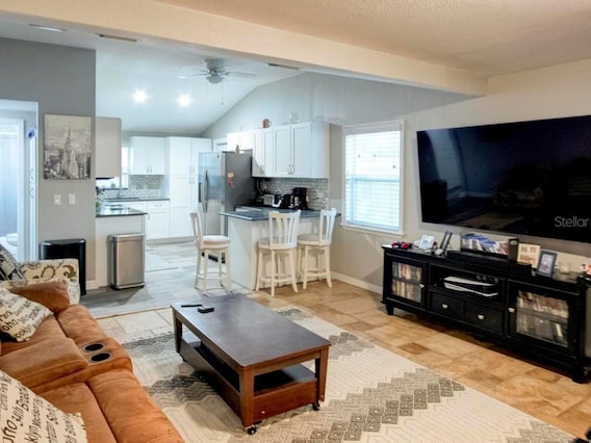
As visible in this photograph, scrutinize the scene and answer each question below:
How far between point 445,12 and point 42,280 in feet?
11.8

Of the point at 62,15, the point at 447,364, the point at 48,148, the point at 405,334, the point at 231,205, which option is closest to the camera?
the point at 62,15

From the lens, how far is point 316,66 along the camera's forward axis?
328 cm

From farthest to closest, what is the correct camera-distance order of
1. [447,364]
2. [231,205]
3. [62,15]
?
[231,205]
[447,364]
[62,15]

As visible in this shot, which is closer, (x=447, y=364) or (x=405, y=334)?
(x=447, y=364)

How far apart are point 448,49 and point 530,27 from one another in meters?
0.63

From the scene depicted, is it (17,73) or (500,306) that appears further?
(17,73)

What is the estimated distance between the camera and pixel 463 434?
265cm

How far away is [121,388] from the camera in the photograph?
2.12 metres

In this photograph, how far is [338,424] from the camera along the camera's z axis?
2705 mm

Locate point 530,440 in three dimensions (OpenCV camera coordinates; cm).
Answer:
(130, 121, 260)

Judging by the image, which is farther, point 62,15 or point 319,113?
point 319,113

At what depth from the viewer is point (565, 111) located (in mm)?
3848

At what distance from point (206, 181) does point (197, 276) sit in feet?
8.23

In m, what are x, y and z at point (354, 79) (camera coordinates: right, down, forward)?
(0.74, -1.79, 5.86)

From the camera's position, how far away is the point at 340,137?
6132 mm

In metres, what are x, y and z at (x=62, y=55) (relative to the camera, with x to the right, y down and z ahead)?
(-2.57, -1.84, 5.06)

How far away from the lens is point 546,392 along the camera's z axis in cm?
321

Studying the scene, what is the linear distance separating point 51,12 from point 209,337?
1983 mm

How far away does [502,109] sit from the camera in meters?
4.31

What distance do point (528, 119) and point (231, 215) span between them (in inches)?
138

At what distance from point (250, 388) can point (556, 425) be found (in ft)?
6.00

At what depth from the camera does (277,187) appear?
764 centimetres
